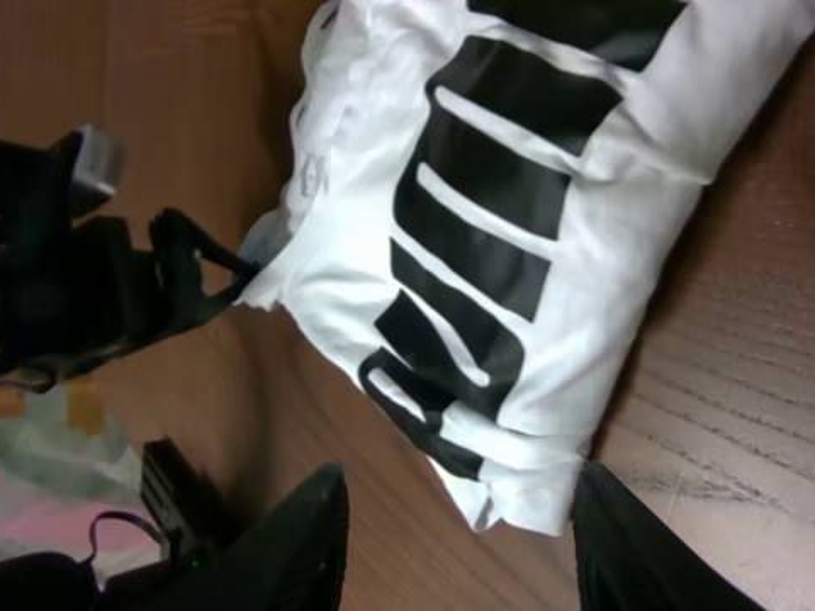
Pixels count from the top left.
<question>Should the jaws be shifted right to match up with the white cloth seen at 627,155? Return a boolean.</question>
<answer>True</answer>
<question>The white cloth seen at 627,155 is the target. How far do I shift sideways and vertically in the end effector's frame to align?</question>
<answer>Move 4 centimetres right and 5 centimetres up.</answer>
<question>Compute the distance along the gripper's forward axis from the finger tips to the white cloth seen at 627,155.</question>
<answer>The white cloth seen at 627,155: 8 centimetres.</answer>
